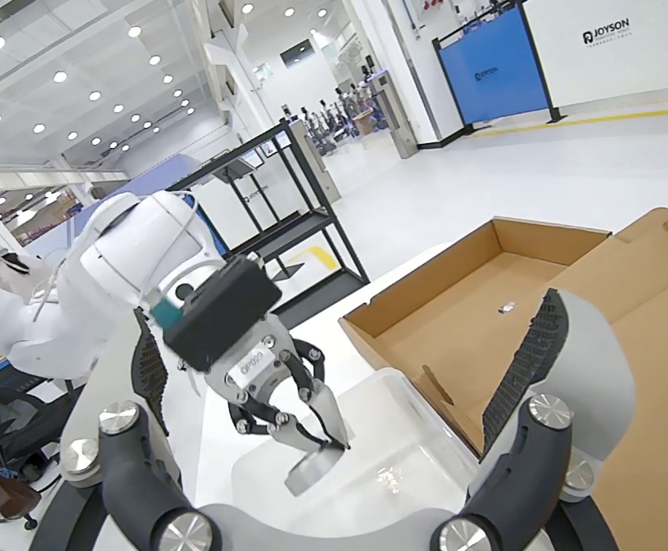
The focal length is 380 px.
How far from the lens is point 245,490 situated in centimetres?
40.5

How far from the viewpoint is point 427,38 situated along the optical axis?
13.696ft

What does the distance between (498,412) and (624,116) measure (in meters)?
3.596

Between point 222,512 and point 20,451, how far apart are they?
9.456ft

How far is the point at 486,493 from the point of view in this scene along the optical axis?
0.214 feet

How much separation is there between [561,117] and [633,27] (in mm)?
1023

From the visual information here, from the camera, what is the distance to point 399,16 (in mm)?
3977

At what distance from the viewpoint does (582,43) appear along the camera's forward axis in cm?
292.6

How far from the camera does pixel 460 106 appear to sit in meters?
4.564

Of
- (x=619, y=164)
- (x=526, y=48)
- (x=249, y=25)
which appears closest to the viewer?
(x=619, y=164)

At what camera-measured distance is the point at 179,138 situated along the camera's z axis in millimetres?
5552

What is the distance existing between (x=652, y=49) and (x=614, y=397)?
3567 mm

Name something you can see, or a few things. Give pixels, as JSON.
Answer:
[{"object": "ring", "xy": [314, 474]}]

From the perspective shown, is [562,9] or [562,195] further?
[562,9]

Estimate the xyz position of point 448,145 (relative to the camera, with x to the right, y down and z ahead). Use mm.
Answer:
(1308, -1489, 4631)

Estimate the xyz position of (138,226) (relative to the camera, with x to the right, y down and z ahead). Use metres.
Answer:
(-0.170, -0.038, 0.337)

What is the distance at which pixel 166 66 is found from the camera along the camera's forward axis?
18.263 feet

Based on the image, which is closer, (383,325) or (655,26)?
(383,325)
